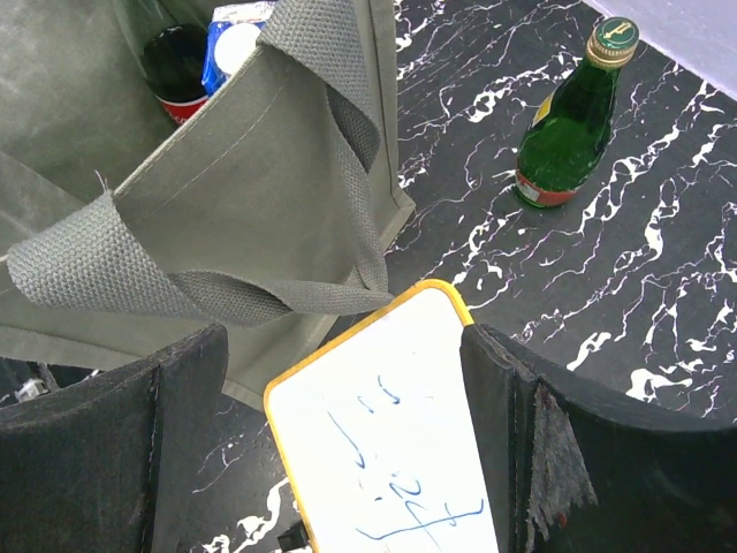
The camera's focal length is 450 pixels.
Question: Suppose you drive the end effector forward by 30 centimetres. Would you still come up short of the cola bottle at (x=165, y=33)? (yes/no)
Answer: no

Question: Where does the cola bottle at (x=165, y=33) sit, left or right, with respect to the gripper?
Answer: left

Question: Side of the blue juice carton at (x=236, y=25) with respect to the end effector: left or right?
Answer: left

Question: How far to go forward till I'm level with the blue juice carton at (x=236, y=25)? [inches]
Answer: 6.9 inches

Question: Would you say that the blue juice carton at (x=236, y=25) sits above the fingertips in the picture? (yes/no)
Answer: yes

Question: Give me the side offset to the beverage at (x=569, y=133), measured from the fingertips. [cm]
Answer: right by 16.5 centimetres

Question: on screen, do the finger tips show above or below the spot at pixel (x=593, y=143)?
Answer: below

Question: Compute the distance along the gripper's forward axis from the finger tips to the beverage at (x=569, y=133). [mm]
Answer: 221 millimetres

